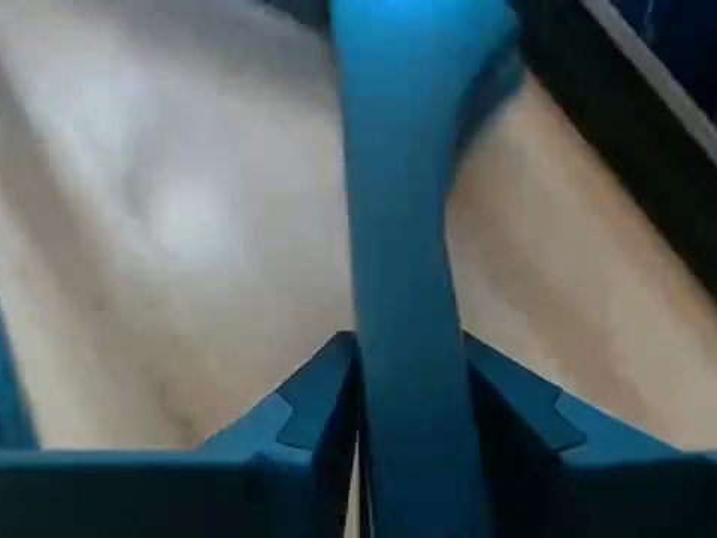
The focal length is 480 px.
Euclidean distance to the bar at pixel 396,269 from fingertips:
3.1 centimetres.
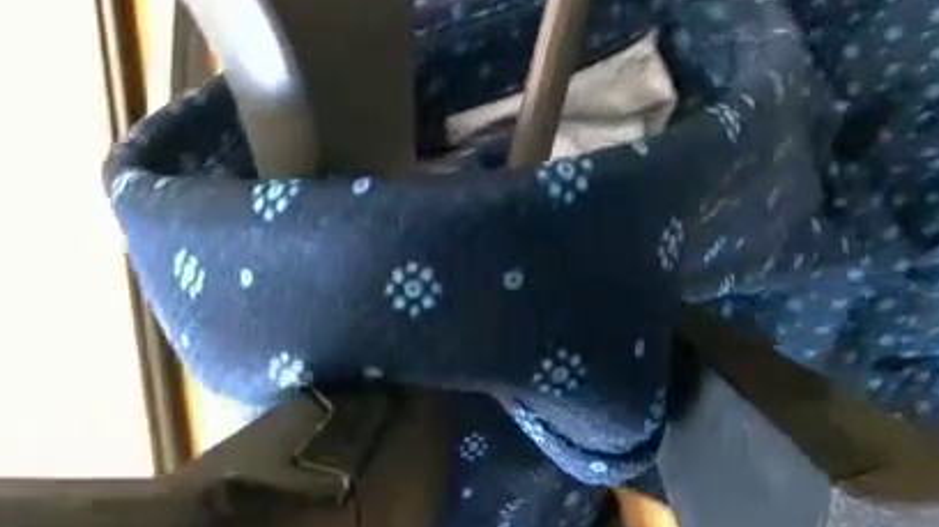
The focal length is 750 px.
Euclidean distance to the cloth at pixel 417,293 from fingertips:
4.2 centimetres.
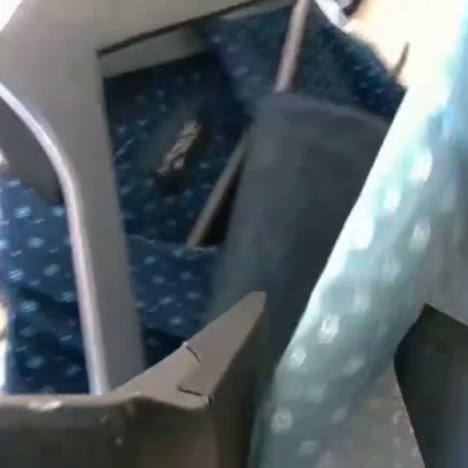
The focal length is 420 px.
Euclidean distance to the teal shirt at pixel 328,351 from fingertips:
3.2 centimetres.
